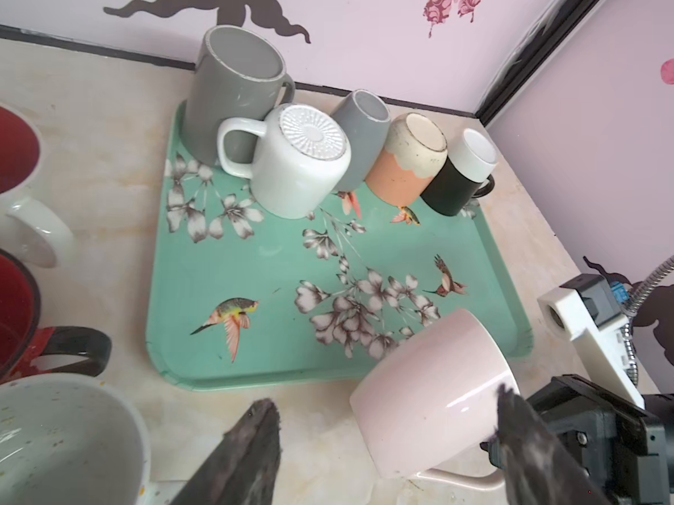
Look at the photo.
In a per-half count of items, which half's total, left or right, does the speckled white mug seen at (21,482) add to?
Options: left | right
left
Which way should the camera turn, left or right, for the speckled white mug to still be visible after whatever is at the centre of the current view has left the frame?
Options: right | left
left
